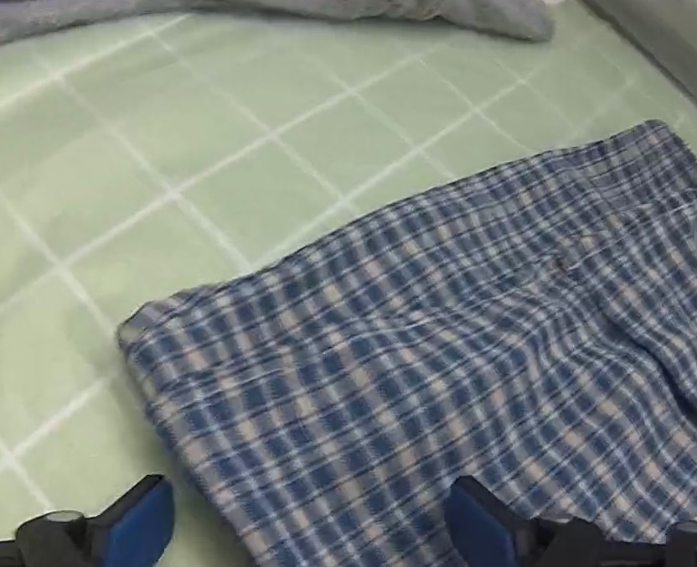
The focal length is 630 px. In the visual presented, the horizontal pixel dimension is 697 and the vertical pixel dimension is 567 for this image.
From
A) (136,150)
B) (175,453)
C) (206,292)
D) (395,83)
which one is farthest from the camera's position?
(395,83)

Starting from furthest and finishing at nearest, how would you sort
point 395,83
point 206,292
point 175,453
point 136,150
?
1. point 395,83
2. point 136,150
3. point 206,292
4. point 175,453

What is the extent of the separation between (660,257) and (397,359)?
130mm

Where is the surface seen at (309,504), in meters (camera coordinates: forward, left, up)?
(0.149, 0.009, -0.055)

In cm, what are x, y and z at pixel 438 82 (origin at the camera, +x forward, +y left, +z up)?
(27.4, -4.1, 9.2)

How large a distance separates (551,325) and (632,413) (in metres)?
0.04

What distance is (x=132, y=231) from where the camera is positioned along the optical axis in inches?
7.51

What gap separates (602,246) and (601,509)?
0.10 m

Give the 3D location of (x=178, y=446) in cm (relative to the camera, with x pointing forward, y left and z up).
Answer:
(14.4, 4.1, -3.9)

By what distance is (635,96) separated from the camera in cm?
33.1

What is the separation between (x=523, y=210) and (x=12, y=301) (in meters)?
0.18

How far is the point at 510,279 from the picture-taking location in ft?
0.69

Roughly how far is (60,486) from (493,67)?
0.866 ft

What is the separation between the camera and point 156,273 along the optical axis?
186 mm

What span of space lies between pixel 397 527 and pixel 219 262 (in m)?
0.10

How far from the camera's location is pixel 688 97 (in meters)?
0.36

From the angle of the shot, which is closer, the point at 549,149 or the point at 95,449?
the point at 95,449

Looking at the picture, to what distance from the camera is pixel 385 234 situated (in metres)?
0.20

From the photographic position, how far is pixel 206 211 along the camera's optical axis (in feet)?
0.67

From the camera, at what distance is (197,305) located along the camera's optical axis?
167mm

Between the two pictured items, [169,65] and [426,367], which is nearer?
[426,367]

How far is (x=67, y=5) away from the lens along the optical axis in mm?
226
